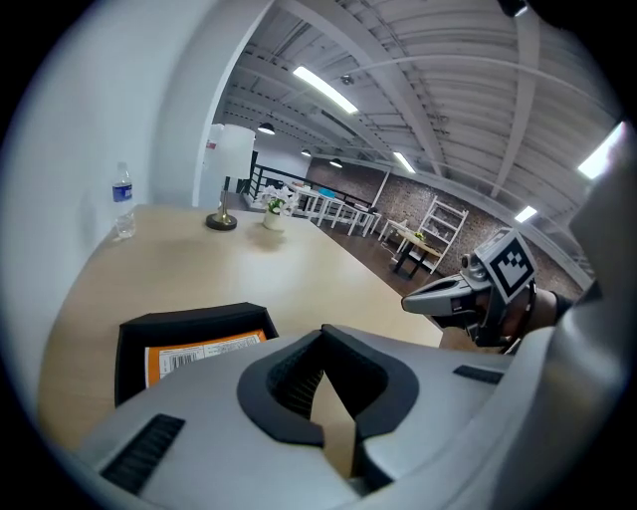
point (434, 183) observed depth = 4149 mm
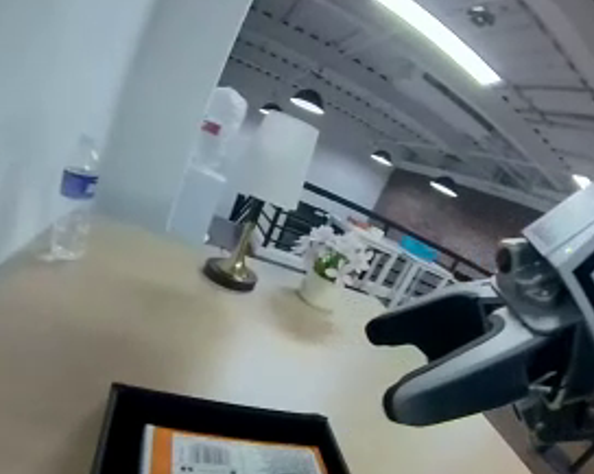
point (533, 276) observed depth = 173 mm
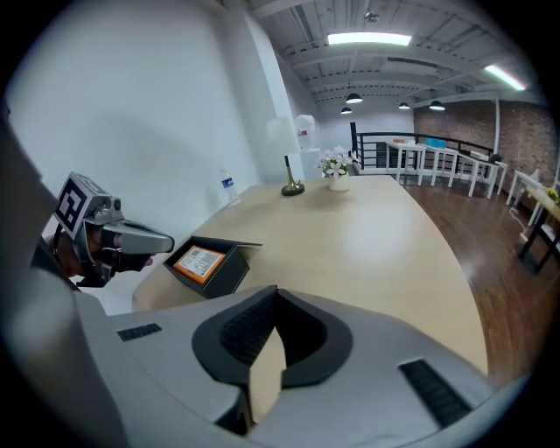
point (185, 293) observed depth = 303 mm
